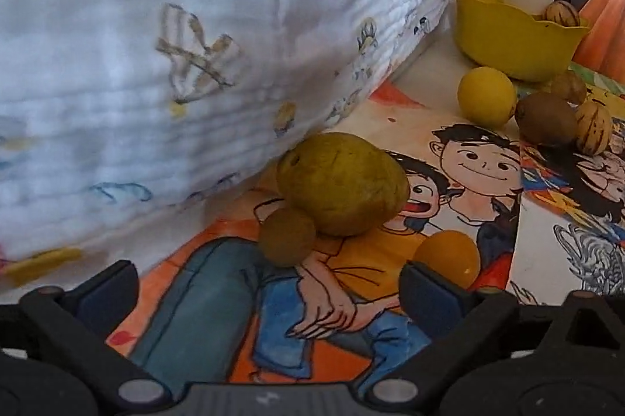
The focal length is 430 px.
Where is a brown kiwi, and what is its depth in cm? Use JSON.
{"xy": [545, 117], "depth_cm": 32.7}
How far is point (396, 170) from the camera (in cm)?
21.9
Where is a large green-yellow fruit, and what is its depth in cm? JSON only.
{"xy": [337, 178], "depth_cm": 20.1}
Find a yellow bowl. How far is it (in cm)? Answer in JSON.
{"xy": [493, 33], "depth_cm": 46.8}
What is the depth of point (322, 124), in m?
0.223
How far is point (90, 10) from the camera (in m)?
0.088
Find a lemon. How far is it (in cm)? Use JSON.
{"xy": [486, 96], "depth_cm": 34.9}
